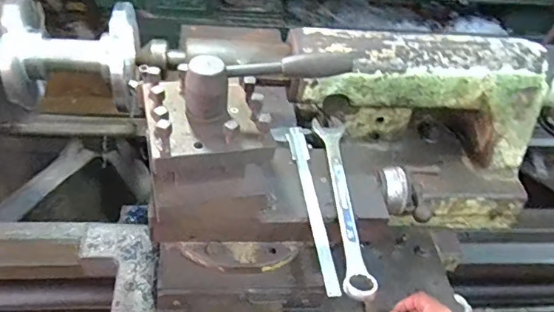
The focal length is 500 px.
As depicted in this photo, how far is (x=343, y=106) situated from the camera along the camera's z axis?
83.8 cm

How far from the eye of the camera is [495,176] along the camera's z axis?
2.843 ft

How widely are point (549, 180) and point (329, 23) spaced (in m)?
1.515

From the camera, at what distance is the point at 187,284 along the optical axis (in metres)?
0.652

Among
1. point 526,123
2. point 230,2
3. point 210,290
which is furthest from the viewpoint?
point 230,2

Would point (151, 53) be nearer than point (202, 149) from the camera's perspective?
No

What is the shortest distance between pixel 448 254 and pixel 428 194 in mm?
99

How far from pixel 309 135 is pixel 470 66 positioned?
27.6 centimetres

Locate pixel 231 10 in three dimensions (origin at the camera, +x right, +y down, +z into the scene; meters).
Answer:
(-0.203, -0.647, 2.234)

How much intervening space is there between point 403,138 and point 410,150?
0.025m

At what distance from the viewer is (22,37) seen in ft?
2.292

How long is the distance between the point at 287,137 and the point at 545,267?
20.89 inches

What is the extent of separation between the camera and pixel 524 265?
891 mm

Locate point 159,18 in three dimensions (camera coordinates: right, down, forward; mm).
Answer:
(-508, -593, 2154)

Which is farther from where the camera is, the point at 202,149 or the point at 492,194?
the point at 492,194

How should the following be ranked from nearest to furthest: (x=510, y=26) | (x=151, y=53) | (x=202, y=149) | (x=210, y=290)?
(x=202, y=149) < (x=210, y=290) < (x=151, y=53) < (x=510, y=26)

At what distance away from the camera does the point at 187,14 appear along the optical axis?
2.145 m

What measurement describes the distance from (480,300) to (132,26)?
0.811m

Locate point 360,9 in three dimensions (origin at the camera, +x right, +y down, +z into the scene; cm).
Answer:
(39.5, -68.9, 238.1)

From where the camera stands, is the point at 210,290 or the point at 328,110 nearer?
the point at 210,290

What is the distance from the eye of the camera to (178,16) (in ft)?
7.047

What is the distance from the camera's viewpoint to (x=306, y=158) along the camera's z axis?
2.391 ft

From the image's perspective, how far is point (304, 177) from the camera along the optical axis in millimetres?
703
